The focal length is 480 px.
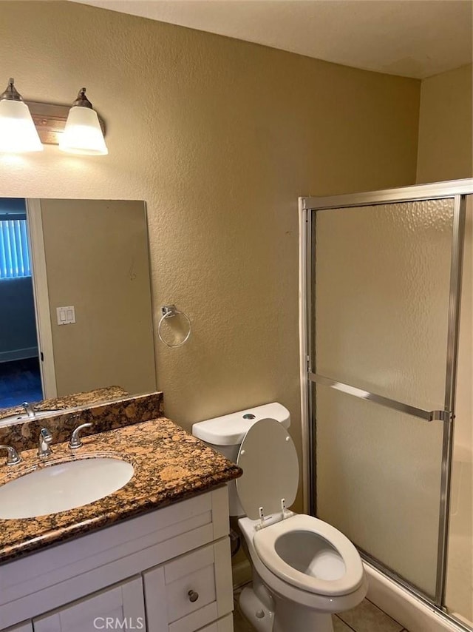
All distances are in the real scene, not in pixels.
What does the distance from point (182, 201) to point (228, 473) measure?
1020 millimetres

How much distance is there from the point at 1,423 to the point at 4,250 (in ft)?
1.84

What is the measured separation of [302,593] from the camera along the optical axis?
154cm

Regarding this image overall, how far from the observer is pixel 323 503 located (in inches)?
95.3

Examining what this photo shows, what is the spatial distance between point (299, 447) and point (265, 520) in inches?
21.0

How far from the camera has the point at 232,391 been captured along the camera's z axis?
210 cm

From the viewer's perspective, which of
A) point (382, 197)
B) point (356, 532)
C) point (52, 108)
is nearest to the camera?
point (52, 108)

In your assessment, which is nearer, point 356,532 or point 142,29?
point 142,29

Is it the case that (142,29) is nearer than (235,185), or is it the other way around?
(142,29)

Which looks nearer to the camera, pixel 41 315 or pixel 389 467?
pixel 41 315

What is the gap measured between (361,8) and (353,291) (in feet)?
3.52

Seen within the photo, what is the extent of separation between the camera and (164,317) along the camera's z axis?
1.86 meters

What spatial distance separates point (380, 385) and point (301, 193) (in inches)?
36.1

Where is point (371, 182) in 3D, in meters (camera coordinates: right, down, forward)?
(0.68, -0.67, 2.42)

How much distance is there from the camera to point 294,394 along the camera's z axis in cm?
232

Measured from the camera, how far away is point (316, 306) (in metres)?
2.28

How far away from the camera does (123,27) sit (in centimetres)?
165

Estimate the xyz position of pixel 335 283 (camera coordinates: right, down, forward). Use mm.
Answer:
(456, -147, 2207)

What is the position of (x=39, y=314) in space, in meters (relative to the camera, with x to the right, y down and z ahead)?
(-0.66, 0.00, 1.61)

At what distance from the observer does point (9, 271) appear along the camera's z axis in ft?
5.02

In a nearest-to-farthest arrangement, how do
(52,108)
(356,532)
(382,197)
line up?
(52,108) → (382,197) → (356,532)

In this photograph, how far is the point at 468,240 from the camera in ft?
5.75

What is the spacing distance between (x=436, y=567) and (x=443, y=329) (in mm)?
937
